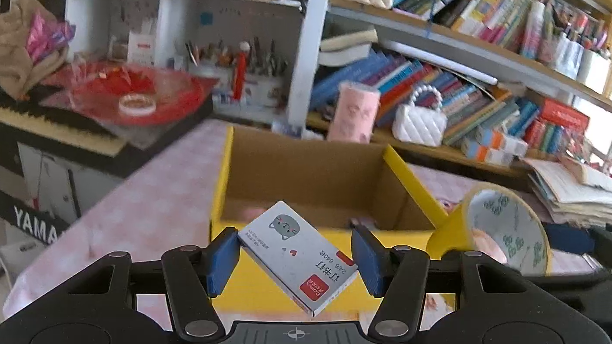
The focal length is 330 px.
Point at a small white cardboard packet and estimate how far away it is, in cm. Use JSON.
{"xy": [312, 272], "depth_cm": 12.5}
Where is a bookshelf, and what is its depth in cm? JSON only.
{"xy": [517, 62], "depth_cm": 63.9}
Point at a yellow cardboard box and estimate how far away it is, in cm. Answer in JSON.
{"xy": [331, 183], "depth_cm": 49.2}
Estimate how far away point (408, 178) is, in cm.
40.6
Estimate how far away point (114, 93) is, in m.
0.638
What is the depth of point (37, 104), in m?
0.581
